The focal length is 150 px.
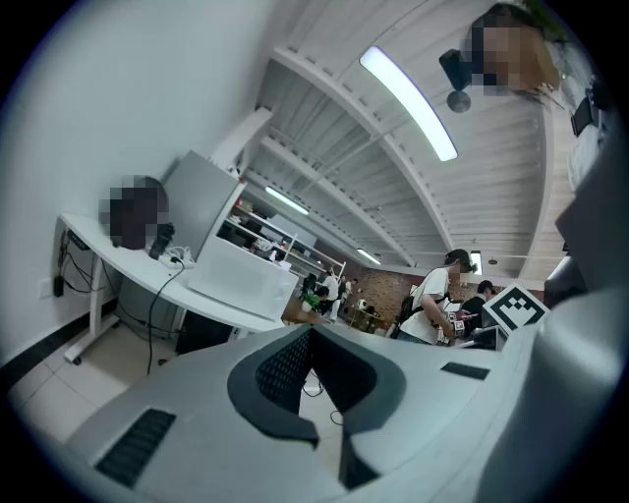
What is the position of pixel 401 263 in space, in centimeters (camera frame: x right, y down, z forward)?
(297.5, 48.5, 458.0)

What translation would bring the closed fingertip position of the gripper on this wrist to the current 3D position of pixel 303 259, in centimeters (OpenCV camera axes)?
(-31.3, 25.8, 431.0)

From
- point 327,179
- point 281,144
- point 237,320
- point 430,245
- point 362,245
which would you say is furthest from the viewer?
point 362,245

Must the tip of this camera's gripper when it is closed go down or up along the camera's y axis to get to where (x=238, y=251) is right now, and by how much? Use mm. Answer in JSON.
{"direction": "up", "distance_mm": 43}

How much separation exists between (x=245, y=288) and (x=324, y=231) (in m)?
4.27

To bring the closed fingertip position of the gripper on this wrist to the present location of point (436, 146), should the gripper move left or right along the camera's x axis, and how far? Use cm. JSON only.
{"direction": "right", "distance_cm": 113.5}

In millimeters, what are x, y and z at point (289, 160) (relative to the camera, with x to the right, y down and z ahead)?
(-439, -1637, 2477)

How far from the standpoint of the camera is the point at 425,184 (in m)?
1.82

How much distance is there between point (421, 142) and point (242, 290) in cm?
229.7

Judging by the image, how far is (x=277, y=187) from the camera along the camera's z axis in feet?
12.90

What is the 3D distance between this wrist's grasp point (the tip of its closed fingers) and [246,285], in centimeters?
60.3

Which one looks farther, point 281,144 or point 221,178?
point 281,144

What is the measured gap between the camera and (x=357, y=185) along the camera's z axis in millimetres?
2649

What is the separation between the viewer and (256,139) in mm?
1837

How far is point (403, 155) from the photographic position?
60.63 inches

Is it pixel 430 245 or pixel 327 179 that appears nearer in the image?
pixel 327 179

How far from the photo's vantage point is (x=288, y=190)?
3.91 metres

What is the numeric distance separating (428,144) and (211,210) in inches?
93.95

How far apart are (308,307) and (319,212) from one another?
354.1cm

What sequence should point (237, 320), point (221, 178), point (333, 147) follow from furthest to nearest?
point (333, 147), point (221, 178), point (237, 320)

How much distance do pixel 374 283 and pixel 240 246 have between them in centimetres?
429.2

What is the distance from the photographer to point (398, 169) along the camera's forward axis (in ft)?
6.18

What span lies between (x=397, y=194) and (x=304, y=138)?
1864 mm

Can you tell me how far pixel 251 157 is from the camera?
2.31 meters

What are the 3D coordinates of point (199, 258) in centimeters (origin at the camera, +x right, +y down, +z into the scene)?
(-47.5, 3.9, 52.9)

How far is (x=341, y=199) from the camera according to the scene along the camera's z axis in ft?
9.89

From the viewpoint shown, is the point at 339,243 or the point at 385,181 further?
the point at 339,243
